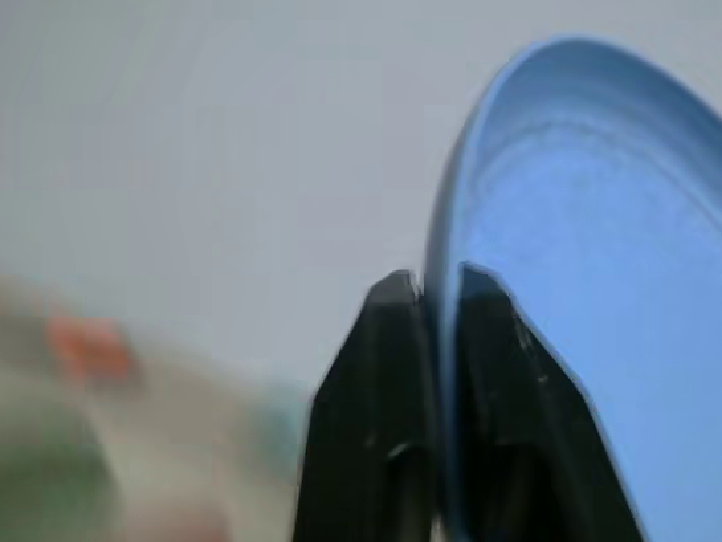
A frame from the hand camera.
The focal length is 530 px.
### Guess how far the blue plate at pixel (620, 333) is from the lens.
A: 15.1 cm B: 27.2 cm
A: 15.1 cm

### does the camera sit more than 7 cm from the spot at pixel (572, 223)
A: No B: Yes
B: Yes

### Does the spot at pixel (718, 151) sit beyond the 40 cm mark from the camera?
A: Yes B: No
B: No

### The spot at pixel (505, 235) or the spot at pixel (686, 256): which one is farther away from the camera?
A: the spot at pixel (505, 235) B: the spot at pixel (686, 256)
B: the spot at pixel (686, 256)

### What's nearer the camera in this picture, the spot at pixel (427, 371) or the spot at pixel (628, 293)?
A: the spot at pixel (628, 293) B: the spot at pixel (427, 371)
B: the spot at pixel (427, 371)

